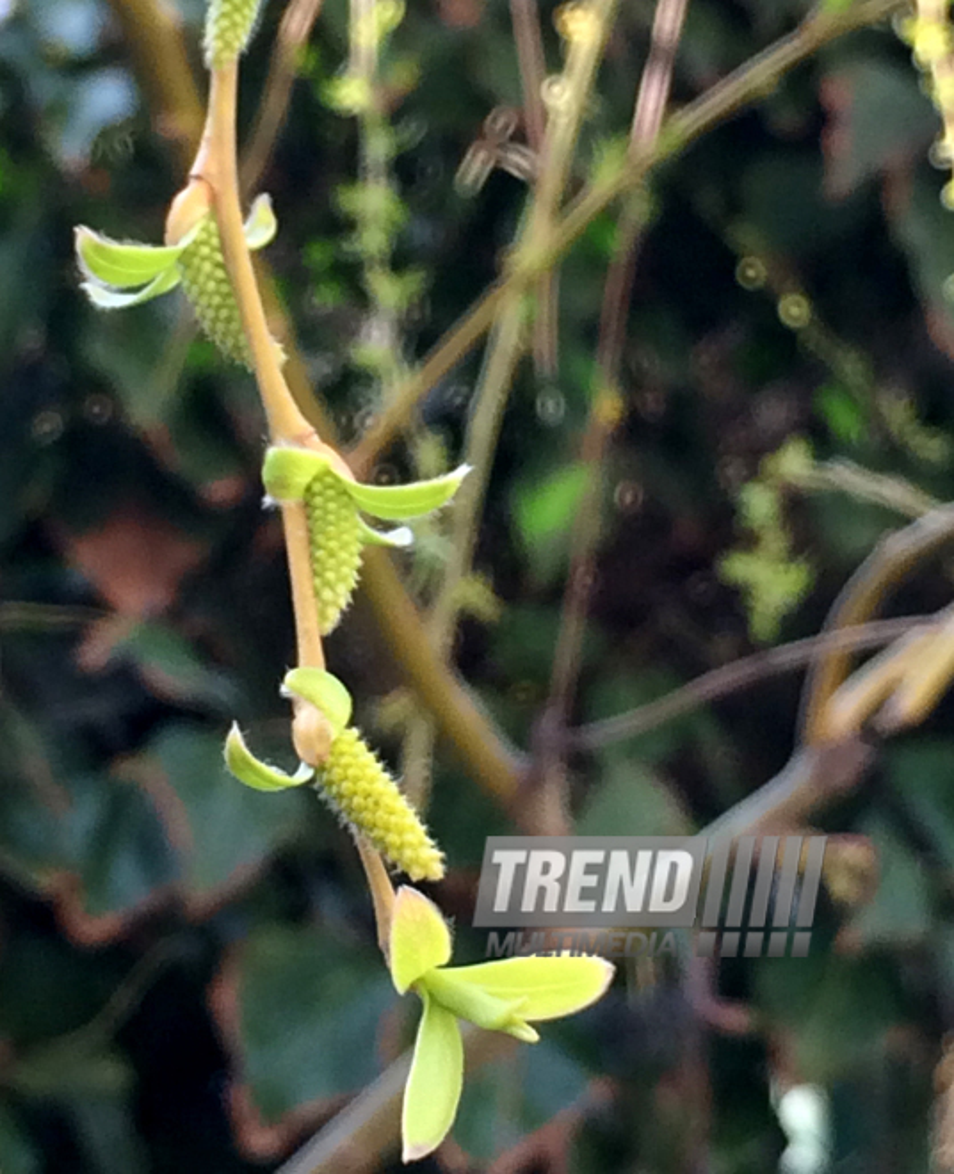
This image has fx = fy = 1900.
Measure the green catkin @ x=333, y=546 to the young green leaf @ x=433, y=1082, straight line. 5.2 centimeters
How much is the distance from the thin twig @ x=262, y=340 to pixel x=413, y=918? 5.8 centimeters
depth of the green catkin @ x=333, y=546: 18.7 centimeters
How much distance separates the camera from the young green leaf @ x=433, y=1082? 17.3 centimeters
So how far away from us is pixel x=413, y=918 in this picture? 17.0 centimeters
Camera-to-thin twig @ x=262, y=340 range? 18.6 centimeters
